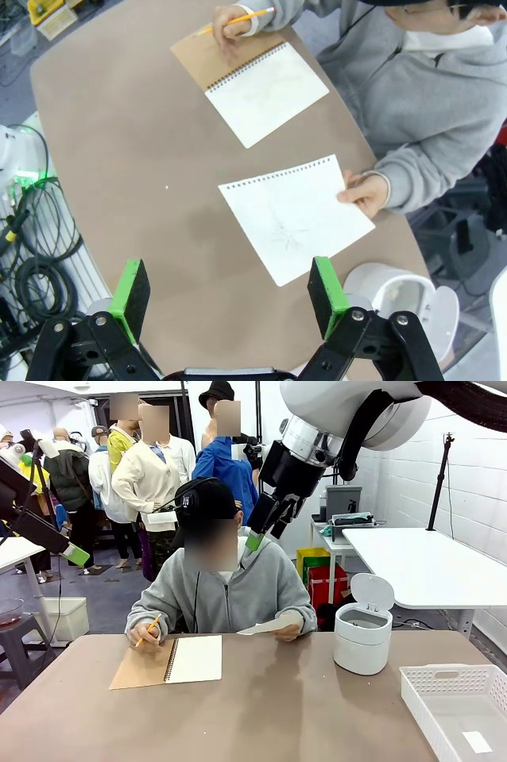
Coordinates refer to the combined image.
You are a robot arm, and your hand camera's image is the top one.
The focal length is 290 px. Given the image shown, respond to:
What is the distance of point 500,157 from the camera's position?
99.3 centimetres

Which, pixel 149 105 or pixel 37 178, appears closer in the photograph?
pixel 149 105

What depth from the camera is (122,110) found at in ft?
1.746

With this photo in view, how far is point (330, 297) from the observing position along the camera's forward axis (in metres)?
0.108

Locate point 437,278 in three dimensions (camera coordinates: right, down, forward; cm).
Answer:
(106.4, 47.2, 140.0)

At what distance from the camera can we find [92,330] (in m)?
0.082

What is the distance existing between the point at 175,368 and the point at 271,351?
202 mm

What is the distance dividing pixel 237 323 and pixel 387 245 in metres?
0.336

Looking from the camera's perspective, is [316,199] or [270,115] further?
[270,115]

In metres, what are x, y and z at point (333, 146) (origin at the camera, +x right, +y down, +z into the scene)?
(0.156, -0.099, 0.545)

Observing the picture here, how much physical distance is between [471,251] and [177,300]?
1260mm

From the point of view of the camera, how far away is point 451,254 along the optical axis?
3.405ft

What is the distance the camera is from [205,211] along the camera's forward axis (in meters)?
0.528

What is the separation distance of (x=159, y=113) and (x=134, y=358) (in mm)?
531

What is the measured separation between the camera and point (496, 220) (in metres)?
1.019

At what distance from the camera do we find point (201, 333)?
51.4 cm
